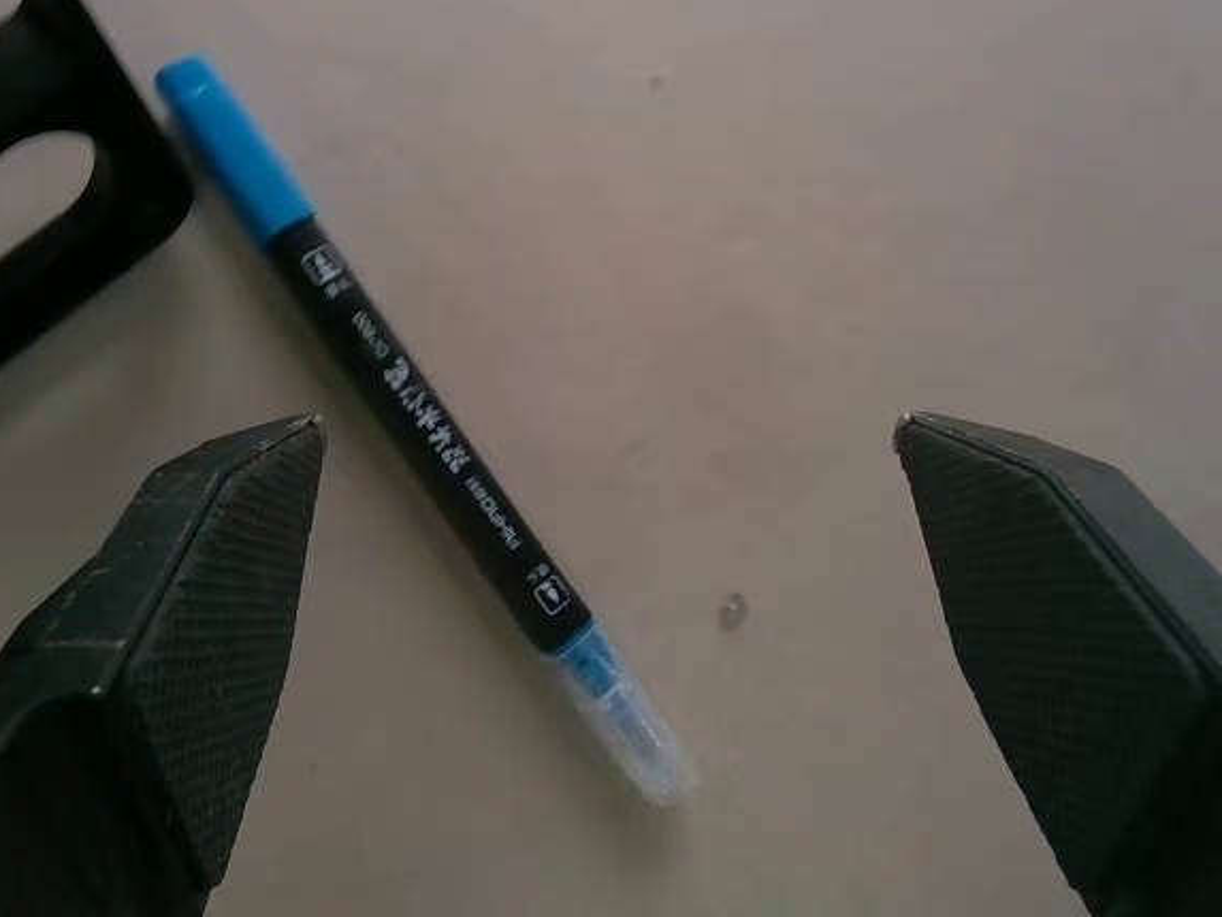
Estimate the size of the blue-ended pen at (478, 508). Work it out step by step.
Actual size ≈ 16.0 cm
Endpoints: (173, 64), (678, 799)
Size in pixels = √((678 − 173)² + (799 − 64)²) = 892 px
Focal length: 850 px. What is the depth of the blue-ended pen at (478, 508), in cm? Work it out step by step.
Distance = focal length × actual size ÷ size in pixels = 850 × 16.0 ÷ 892 = 15.2 cm
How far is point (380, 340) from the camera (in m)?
0.152
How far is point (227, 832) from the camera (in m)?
0.069
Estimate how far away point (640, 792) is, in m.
0.150
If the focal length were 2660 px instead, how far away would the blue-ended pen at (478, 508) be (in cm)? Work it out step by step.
Distance = focal length × actual size ÷ size in pixels = 2660 × 16.0 ÷ 892 = 47.7 cm
